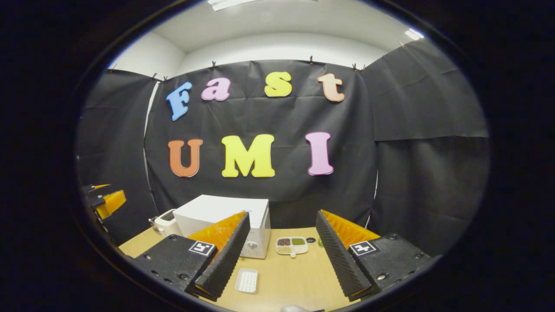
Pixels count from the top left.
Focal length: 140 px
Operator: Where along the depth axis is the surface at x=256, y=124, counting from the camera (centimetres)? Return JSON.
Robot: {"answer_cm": 89.3}
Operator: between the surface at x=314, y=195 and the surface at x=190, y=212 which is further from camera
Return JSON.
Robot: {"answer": "surface at x=314, y=195"}
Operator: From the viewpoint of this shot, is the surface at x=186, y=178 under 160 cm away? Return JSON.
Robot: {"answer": true}
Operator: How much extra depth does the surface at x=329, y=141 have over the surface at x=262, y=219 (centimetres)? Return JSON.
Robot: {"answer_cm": 36.1}
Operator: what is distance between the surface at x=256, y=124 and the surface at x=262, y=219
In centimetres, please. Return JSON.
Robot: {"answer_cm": 66.9}
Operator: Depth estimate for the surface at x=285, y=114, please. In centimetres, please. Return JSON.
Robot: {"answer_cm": 88.7}
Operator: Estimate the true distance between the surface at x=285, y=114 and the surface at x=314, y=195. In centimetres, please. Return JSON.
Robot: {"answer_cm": 64.1}
